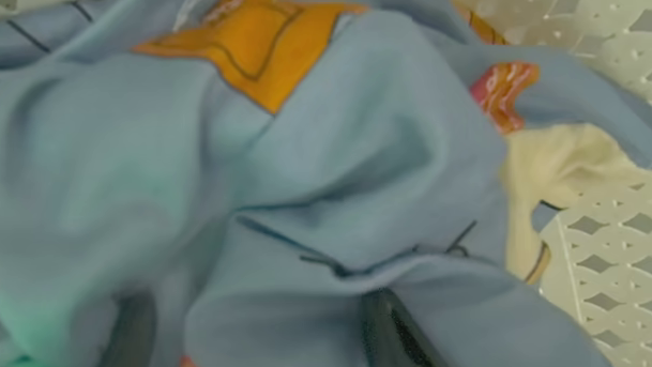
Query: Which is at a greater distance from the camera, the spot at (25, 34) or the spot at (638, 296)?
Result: The spot at (638, 296)
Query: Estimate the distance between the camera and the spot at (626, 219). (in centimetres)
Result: 14.6 cm
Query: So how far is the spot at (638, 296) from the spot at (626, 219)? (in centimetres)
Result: 2.4 cm
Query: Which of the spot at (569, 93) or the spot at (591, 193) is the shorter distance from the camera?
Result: The spot at (569, 93)
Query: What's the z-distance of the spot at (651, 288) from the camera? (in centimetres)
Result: 15.0 cm
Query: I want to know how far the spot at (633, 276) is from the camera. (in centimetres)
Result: 15.2 cm
